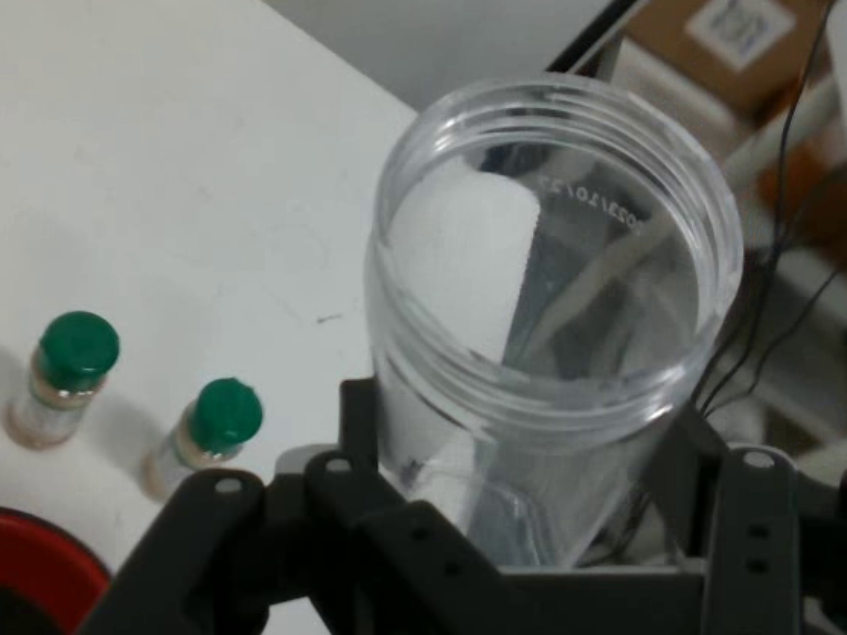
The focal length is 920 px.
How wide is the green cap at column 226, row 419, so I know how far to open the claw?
~0.039 m
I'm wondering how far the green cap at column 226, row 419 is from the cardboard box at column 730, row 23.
~1.016 m
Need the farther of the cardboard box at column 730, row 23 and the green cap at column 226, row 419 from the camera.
the cardboard box
